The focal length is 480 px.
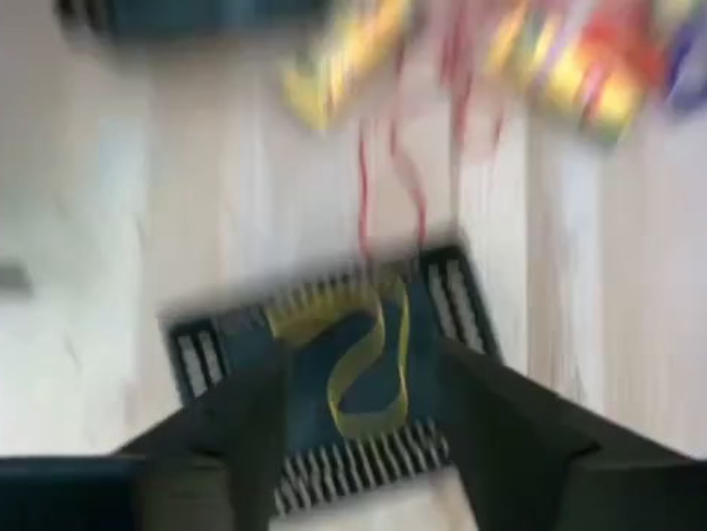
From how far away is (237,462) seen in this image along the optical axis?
60mm

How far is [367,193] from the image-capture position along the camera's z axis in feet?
0.968

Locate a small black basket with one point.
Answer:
[208, 368]

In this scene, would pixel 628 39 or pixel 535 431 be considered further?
pixel 628 39

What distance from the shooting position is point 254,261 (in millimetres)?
284

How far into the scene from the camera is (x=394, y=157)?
0.981 feet

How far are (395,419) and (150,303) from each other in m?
0.159

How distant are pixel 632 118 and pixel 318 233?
0.196 m

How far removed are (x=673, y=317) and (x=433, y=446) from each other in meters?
0.167

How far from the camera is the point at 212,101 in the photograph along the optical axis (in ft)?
0.959

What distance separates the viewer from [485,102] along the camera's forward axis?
0.308 metres

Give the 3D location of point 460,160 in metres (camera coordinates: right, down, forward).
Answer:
(0.065, -0.065, 0.303)

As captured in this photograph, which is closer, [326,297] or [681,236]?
[326,297]

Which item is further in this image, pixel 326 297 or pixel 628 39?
pixel 628 39

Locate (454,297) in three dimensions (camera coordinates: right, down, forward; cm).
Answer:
(6.0, 1.9, 29.2)

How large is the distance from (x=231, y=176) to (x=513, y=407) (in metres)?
0.249

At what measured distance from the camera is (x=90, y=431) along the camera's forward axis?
26.5 cm

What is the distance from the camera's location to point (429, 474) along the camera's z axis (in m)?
0.279
